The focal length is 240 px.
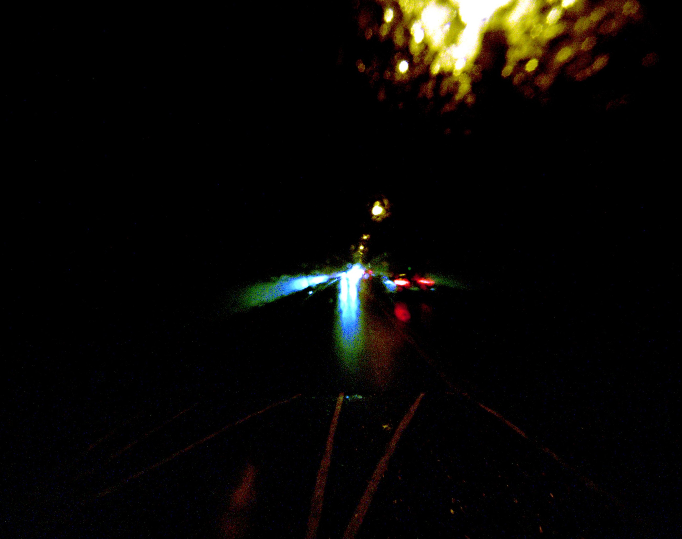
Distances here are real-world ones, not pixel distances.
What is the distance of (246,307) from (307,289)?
37.4 ft

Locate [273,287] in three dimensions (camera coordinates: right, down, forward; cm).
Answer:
(-352, 80, 1225)

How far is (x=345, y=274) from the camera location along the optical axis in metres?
41.5

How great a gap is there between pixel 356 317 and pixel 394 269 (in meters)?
30.2

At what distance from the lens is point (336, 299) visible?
525 inches

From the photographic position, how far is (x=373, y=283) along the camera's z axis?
86.6ft

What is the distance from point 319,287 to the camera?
2159cm

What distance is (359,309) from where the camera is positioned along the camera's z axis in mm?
9974

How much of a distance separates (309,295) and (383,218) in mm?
6726

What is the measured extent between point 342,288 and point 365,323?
14.4m

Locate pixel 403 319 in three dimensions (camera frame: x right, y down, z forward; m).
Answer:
(1.95, 1.51, 7.59)

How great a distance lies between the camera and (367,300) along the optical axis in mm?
12570

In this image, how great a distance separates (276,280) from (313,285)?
10879 mm

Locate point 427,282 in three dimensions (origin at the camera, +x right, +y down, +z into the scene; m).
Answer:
(3.10, 0.38, 8.75)

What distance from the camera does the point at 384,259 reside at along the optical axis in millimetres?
49513

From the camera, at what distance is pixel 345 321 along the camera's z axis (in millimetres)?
7839

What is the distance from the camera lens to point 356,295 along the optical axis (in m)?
15.4
